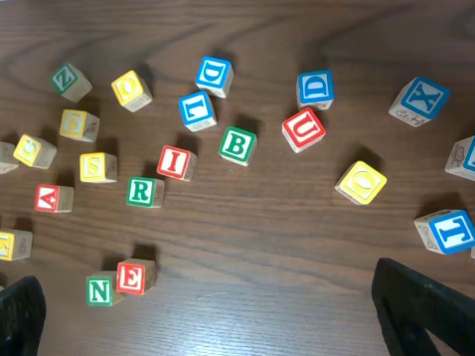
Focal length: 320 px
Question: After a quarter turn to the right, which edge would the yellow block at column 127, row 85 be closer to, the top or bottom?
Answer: top

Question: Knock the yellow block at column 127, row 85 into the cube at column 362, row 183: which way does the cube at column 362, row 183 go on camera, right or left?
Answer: right

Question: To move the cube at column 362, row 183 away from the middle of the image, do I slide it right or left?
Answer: right

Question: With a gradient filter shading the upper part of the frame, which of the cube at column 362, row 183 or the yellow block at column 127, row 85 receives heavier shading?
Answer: the yellow block

